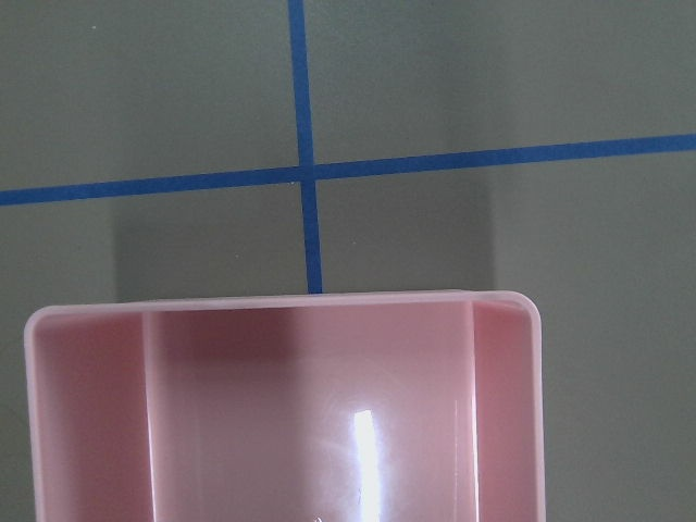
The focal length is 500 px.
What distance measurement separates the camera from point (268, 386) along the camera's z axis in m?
0.344

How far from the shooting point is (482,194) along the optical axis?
0.333m

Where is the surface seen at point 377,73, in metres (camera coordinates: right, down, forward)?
(0.019, -0.123, 0.333)

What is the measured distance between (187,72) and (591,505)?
1.311 feet

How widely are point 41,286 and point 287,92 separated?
8.58 inches

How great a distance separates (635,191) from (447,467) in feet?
0.724

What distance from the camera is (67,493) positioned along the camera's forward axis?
0.264m

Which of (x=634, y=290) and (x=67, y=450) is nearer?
(x=67, y=450)

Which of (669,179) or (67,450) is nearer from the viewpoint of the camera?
(67,450)

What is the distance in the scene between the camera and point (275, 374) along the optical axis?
0.343 m

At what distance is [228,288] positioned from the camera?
13.57 inches

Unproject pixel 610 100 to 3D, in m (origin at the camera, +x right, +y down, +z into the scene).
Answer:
(0.170, -0.103, 0.326)

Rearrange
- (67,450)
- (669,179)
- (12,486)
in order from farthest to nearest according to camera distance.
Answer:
(12,486)
(669,179)
(67,450)

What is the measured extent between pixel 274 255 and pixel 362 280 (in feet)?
0.204

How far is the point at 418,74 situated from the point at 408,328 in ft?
0.554

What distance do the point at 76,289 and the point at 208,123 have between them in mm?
148

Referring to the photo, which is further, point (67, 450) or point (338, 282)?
point (338, 282)

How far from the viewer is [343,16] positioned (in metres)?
0.332

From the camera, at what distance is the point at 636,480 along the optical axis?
33.7 centimetres

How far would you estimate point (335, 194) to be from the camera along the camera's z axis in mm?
338

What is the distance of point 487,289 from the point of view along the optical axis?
336 mm

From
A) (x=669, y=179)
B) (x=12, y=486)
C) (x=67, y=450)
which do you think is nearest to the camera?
(x=67, y=450)

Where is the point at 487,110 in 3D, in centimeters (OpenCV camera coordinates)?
(9.1, -9.8, 33.0)
